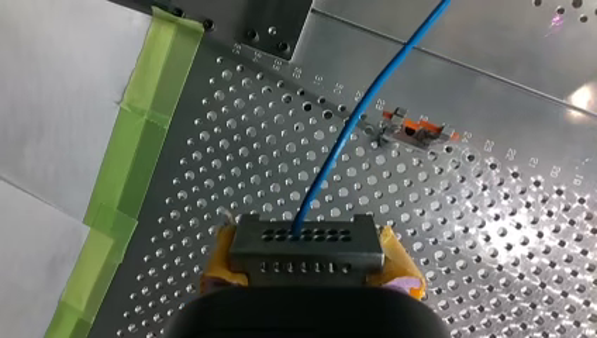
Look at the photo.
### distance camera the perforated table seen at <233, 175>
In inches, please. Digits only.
15.6

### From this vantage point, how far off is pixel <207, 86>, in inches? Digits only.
15.4

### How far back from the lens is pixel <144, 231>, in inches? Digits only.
16.1

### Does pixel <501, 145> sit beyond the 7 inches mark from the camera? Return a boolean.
True

